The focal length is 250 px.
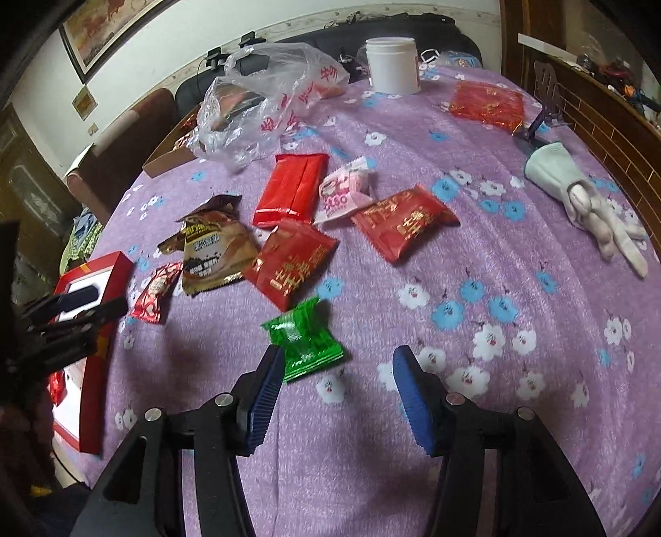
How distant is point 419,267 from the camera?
175 mm

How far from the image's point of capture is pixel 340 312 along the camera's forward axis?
172 millimetres

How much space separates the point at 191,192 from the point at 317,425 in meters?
0.336

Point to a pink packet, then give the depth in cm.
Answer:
(343, 194), 19.5 cm

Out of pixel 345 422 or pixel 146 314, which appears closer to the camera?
pixel 345 422

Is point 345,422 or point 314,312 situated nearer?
point 345,422

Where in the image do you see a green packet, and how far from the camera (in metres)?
[304,341], 0.152 metres

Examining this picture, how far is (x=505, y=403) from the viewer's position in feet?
0.383

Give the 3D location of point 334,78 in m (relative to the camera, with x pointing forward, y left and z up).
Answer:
(0.287, 0.003, 0.307)

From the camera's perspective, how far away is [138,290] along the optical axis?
23.2cm

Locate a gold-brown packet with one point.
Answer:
(211, 252)

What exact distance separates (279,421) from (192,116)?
672mm

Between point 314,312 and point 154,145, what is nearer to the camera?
point 314,312

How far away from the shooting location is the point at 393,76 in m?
0.296

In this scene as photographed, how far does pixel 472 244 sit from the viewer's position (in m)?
0.172

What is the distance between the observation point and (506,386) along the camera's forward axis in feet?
0.400

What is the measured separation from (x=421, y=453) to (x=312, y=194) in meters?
0.221

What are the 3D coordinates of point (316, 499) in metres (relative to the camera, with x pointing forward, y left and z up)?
(0.112, 0.013, -0.129)

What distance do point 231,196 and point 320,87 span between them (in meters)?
0.213

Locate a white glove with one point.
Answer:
(587, 203)

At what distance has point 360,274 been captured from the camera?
18.3 centimetres
